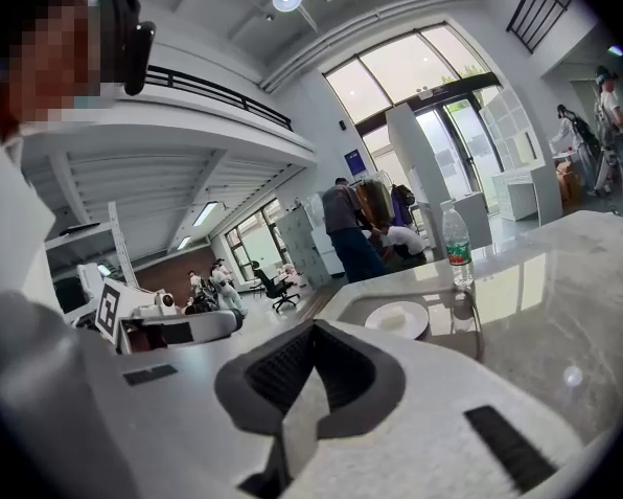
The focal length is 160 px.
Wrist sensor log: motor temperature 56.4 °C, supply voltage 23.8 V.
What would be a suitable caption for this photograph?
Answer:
A gripper's view of a busy indoor workspace
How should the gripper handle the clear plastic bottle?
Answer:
It should grip the bottle gently around its body and keep it upright, as the plastic may deform under pressure.
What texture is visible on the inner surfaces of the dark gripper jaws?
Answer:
Ridged, grid-like texture
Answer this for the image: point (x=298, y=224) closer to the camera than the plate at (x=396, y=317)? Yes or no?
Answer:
no
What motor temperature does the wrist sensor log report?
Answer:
The wrist sensor log reports a motor temperature of 56.4 °C.
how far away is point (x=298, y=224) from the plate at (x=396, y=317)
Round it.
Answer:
Around 10 feet, point to point.
